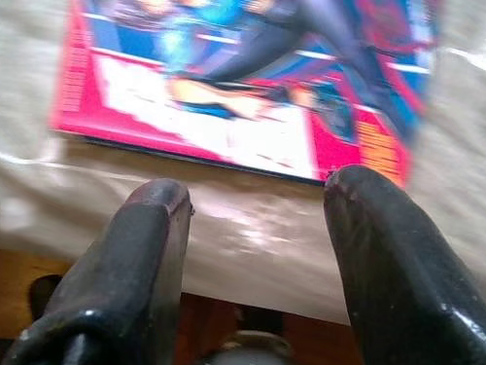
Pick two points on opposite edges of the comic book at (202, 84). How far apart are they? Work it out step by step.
Actual size ~ 22.5 cm
Edge pixels: (61, 79), (424, 92)
Size in the image = sqrt((424 - 61)**2 + (92 - 79)**2) = 363 px
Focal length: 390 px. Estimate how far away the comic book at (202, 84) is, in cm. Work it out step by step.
Distance from the camera = focal length * actual size / size in the image = 390 * 22.5 / 363 = 24.2 cm
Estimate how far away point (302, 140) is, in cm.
23.8
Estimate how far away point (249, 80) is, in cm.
23.5
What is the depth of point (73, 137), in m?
0.250
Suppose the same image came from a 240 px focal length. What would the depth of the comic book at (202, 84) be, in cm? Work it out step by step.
Distance from the camera = focal length * actual size / size in the image = 240 * 22.5 / 363 = 14.9 cm
